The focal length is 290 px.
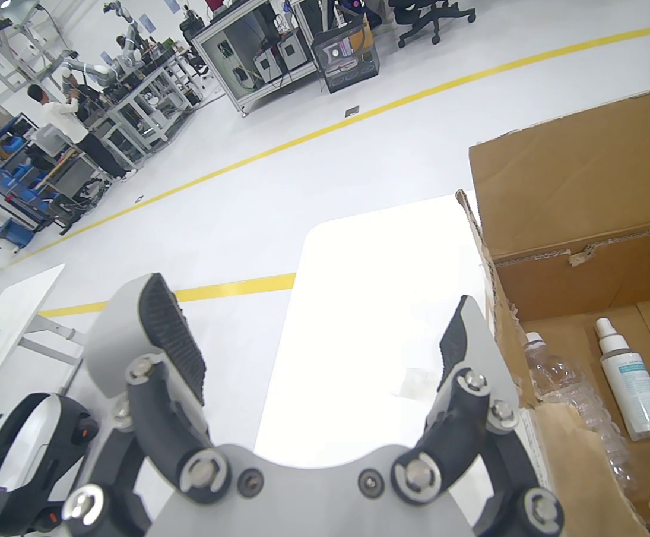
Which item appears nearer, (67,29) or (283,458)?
(283,458)

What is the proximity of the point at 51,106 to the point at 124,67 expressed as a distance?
3.662 feet

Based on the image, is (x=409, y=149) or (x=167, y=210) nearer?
(x=409, y=149)

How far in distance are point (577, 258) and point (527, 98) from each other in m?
1.776

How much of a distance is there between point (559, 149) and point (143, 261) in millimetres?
2748

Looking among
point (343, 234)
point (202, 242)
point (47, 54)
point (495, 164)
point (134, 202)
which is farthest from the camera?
point (47, 54)

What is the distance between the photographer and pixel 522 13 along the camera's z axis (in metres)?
2.110

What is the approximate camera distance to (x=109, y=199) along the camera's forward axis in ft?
12.819

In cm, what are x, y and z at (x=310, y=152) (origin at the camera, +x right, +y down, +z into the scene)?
(-10.8, -87.1, 217.5)

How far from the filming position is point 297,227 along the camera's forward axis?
173.9 centimetres

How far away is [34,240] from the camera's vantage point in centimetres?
489.3

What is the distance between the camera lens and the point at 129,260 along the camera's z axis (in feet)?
8.202

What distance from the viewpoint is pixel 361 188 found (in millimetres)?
1691

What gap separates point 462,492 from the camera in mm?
318

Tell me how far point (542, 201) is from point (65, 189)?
5.820m

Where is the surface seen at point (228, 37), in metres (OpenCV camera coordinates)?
(-0.972, -2.330, 2.813)

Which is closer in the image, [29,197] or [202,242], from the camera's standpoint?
[202,242]

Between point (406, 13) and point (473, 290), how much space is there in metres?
3.010

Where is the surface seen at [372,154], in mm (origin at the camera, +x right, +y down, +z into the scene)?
(301, -721, 1840)

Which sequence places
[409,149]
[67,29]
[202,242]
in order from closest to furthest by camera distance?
1. [409,149]
2. [202,242]
3. [67,29]

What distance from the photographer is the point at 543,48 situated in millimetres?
1761

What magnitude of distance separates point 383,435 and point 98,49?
736.7 cm

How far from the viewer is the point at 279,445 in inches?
17.35
